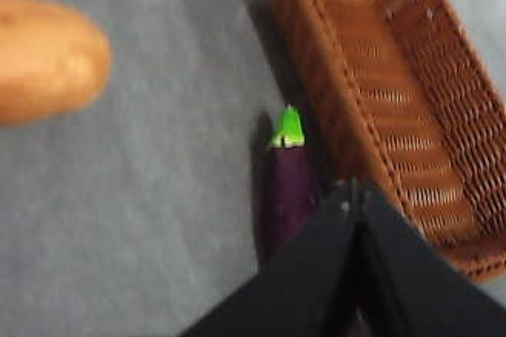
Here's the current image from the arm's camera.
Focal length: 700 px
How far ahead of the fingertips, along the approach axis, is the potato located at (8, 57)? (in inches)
6.8
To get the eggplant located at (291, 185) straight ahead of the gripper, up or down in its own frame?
down
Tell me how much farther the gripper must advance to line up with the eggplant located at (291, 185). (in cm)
24.7
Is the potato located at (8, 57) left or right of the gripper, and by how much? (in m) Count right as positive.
-0.151
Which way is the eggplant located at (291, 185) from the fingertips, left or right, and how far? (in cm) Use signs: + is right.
-3.8
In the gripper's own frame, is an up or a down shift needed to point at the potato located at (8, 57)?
down
